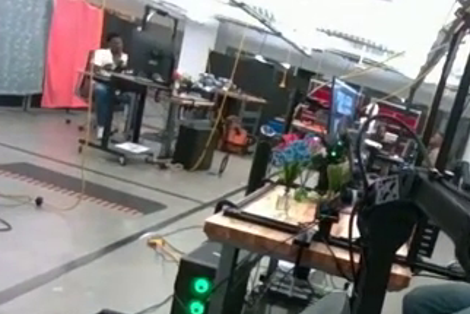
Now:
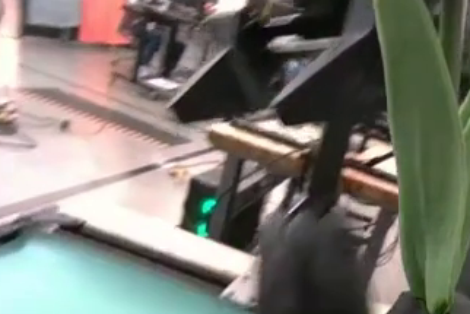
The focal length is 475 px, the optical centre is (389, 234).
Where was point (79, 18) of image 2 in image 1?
[41, 85]
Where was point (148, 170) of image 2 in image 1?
[125, 243]
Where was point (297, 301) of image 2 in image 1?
moved
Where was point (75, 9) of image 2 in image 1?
[37, 77]
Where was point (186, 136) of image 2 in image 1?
[159, 202]
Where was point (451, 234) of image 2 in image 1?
out of view
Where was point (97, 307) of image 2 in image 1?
out of view
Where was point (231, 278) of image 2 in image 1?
out of view
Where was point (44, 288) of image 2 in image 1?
out of view
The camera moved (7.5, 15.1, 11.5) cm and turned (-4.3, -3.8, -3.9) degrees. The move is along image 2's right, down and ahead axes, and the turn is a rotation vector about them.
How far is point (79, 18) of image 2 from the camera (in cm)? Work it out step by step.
Same point in image 1: (41, 85)
Lens distortion: too large to triangulate
Depth by eye: about 521.1 cm
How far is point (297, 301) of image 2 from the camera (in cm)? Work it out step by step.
Same point in image 1: it moved, so can't triangulate
Depth by eye: about 12.5 cm
